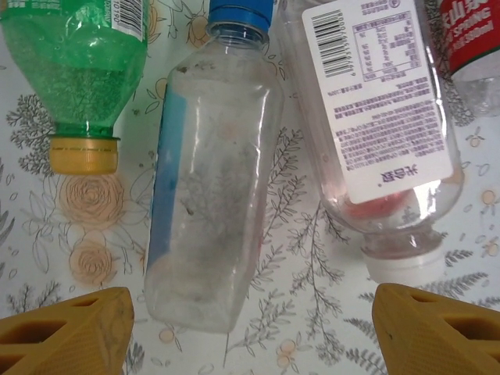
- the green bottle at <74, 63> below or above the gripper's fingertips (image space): above
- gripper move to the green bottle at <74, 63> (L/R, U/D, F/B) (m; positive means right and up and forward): [-0.074, 0.064, 0.066]
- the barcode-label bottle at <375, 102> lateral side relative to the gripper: right
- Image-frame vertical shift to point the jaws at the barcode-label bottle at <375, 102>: up
